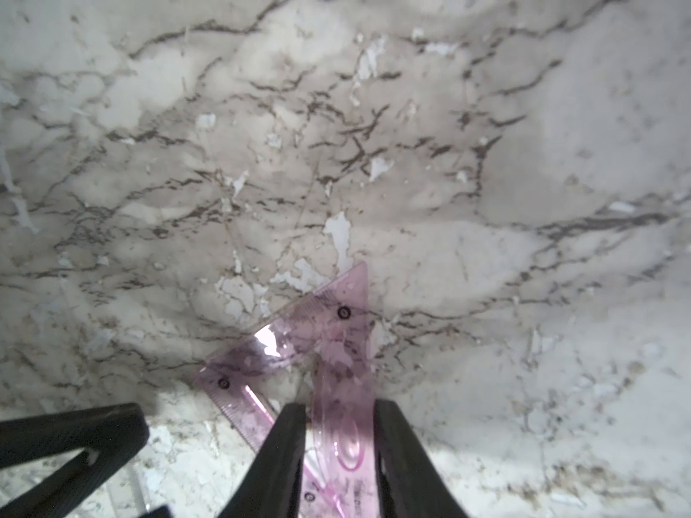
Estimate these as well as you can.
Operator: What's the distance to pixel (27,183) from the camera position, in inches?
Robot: 3.4 in
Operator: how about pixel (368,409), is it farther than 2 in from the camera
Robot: yes
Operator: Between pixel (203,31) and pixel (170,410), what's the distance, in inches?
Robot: 4.5 in
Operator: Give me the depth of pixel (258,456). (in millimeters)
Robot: 69 mm
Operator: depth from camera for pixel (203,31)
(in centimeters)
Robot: 7.4 cm
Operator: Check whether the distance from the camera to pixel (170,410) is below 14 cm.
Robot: yes
